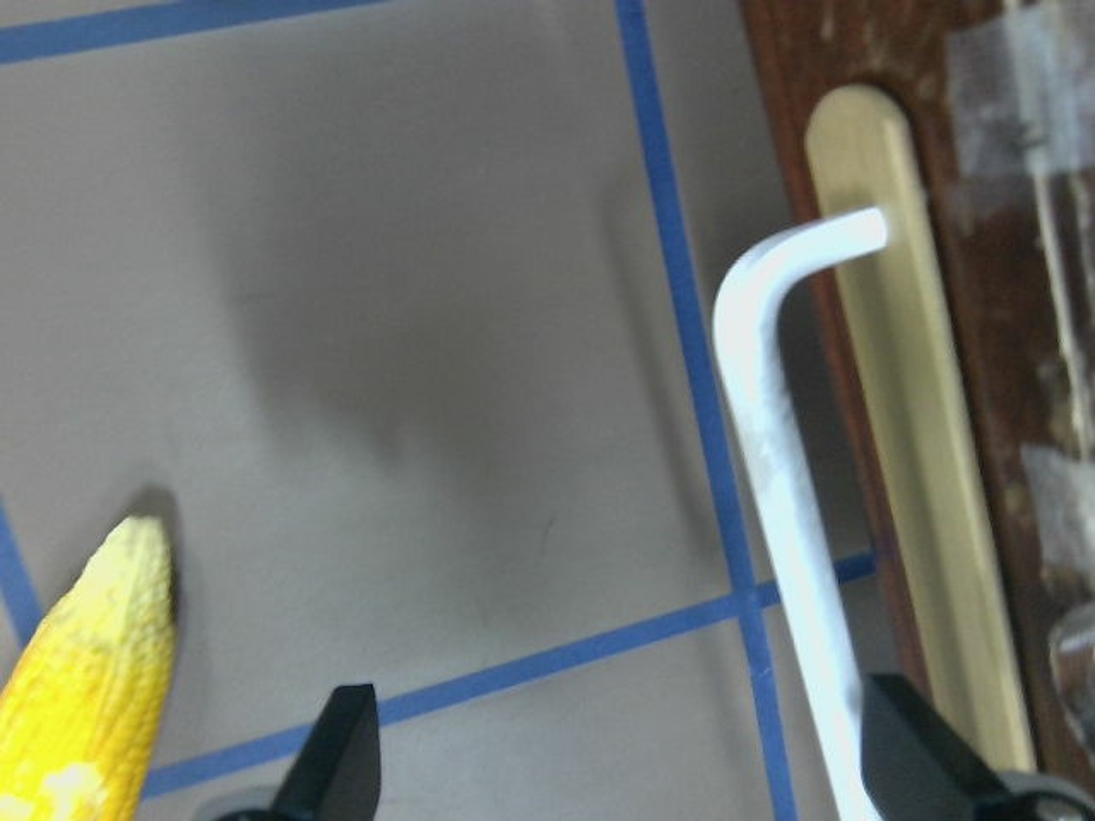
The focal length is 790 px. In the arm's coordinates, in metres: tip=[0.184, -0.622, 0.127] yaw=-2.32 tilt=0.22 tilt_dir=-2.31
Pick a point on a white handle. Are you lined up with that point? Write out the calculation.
White handle: pixel (755, 289)
Going straight down, the gripper lands at: (510, 534)
Offset right in the picture ≈ 0.023 m
Offset up in the picture ≈ 0.081 m
Picture right, in the arm's axes = (cos(yaw), sin(yaw)) = (cos(-2.32), sin(-2.32)) = (-0.681, -0.732)
Picture up, in the arm's axes = (-sin(yaw), cos(yaw)) = (0.732, -0.681)
Move = offset right × picture right + offset up × picture up = 0.023 × (-0.681, -0.732) + 0.081 × (0.732, -0.681) = (0.044, -0.072) m
Goal = tip + move = (0.184, -0.622) + (0.044, -0.072) = (0.228, -0.694) m
Distance to move = √(0.044² + (-0.072)²) = 0.084 m
Lined up (within 0.02 m)? 0.084 ≥ 0.02, so no
